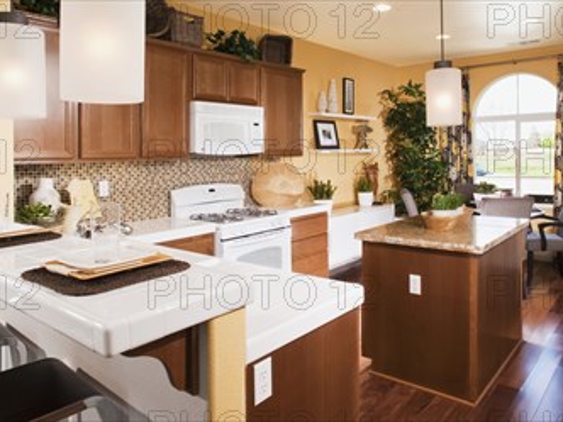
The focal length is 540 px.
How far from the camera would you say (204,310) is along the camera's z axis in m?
1.03

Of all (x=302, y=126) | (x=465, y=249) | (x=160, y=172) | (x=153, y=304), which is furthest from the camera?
(x=302, y=126)

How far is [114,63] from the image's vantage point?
1391mm

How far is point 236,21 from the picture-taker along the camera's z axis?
15.1 ft

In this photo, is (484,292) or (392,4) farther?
(392,4)

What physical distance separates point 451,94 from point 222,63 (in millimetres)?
1829

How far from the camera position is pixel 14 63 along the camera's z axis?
1.87m

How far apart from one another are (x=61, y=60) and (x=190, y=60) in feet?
8.08

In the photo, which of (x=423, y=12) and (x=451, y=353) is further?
(x=423, y=12)

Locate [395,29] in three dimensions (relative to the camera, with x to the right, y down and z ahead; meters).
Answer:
(1.08, -1.70, 4.99)

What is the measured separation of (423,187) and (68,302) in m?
5.69

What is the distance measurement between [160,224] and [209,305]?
8.97ft

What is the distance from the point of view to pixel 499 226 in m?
3.22

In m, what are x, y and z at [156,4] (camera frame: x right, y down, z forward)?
(-0.82, -1.37, 3.61)

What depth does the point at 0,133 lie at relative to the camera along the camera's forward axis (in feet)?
8.29

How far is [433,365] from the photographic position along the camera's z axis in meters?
2.84

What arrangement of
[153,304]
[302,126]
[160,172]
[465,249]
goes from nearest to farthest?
1. [153,304]
2. [465,249]
3. [160,172]
4. [302,126]

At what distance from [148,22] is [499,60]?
426cm

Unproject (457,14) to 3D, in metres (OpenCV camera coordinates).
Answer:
(1.50, -1.68, 4.49)

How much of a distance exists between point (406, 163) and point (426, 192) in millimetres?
422

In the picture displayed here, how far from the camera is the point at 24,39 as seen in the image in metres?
1.85

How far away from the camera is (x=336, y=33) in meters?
5.06
